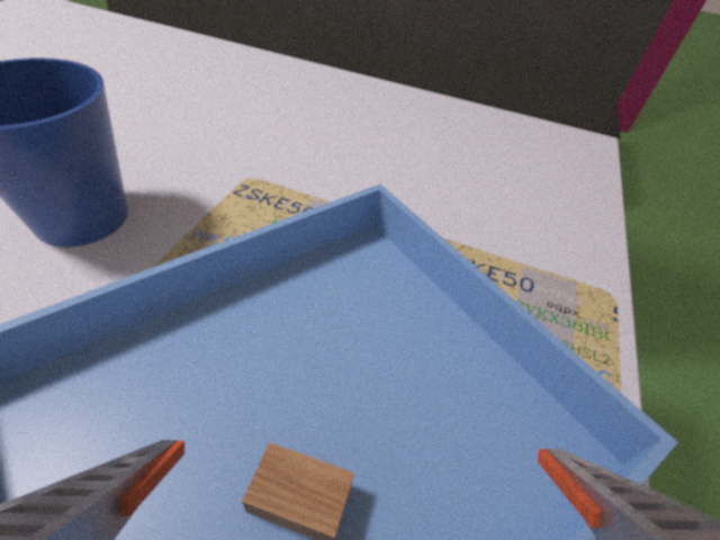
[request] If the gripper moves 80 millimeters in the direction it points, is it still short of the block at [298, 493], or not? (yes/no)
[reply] No
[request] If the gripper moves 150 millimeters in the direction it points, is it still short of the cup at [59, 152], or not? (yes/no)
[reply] No
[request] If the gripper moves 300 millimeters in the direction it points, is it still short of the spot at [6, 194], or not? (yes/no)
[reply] No
